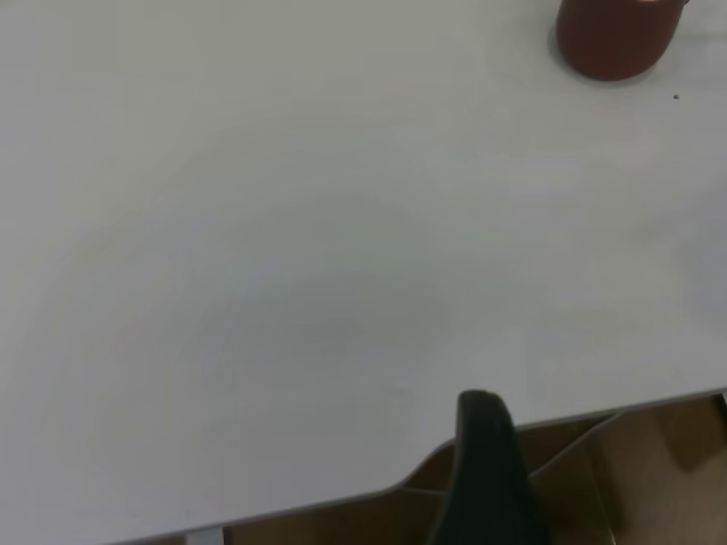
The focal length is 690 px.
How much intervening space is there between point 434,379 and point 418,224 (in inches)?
4.85

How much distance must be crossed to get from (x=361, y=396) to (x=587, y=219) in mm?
220

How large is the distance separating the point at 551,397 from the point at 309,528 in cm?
90.4

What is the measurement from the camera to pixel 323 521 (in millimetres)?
1266

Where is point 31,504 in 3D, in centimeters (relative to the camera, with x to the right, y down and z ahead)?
(-21.2, 14.0, 43.7)

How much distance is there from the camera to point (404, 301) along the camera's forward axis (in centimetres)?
49.9

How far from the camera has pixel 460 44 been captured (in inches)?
23.90

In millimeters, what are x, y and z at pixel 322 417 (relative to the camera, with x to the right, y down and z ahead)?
(-33, 91, 462)

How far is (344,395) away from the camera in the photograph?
46.8 cm

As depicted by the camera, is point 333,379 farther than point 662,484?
No

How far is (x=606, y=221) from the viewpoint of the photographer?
52.8cm

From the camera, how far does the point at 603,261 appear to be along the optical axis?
0.51 m

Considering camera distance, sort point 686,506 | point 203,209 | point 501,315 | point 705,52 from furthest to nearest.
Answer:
point 686,506 > point 705,52 > point 203,209 > point 501,315

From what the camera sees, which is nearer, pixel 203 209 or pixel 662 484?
pixel 203 209

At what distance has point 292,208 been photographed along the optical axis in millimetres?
533

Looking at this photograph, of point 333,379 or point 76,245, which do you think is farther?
point 76,245

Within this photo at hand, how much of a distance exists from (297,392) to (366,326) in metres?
0.07

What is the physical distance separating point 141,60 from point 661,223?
0.44 meters

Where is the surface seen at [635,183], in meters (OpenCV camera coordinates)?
(0.205, -0.076, 0.544)

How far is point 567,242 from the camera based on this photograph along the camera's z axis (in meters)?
0.52

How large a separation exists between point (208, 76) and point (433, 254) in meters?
0.25

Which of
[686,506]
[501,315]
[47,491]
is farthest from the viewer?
[686,506]

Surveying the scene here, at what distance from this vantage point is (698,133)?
56.4 cm
